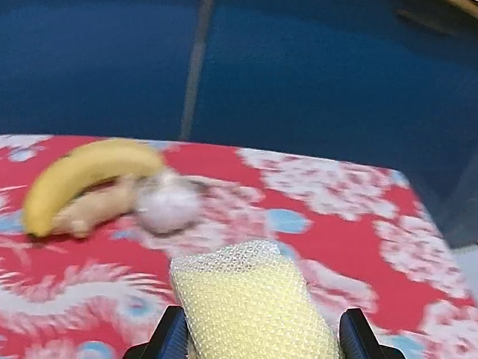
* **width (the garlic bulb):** 2 in.
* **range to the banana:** 11 in.
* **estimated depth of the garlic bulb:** 10 in.
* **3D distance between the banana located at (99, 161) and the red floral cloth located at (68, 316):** 6 in.
